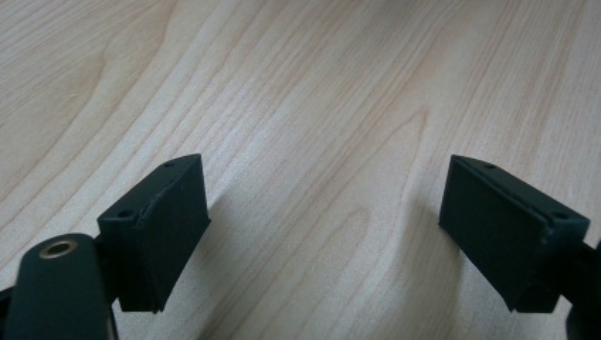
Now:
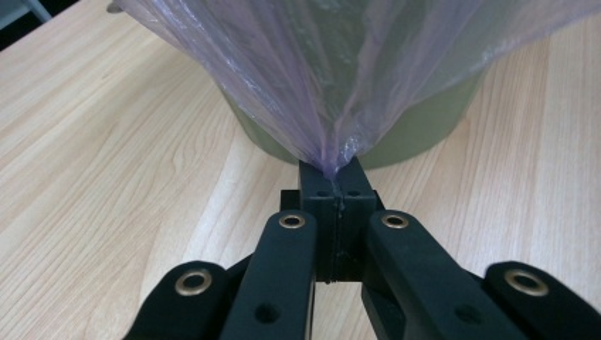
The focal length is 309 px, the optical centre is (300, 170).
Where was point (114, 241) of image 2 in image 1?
out of view
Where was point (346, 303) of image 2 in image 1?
[387, 63]
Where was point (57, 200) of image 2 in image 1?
out of view
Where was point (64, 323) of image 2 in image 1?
[79, 44]
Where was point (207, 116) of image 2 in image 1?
out of view
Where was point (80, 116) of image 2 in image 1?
out of view
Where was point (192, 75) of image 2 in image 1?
out of view
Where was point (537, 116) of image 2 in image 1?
out of view
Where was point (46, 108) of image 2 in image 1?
out of view
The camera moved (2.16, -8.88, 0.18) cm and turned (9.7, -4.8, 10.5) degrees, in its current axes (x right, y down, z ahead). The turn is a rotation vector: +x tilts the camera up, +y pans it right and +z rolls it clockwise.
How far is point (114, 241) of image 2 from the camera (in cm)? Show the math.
In image 1: out of view, so can't triangulate
Depth ≈ 17.2 cm
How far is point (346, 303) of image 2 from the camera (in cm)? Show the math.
In image 1: (387, 63)
Lens distortion: small
Corrected for the turn = (387, 63) rotated by (-9.7, 4.8, -10.5) degrees = (395, 101)
Parallax in y = 101 - 303 = -202 px
Pixels from centre = 101 - 170 = -69 px
Depth = (focal length · move down - pixels from centre · move ahead) / parallax = (309 · (-8.88) - (-69) · 0.18) / (-202) = (-2743.92 - (-12.42)) / (-202) = -2731.5 / (-202) = 13.5 cm
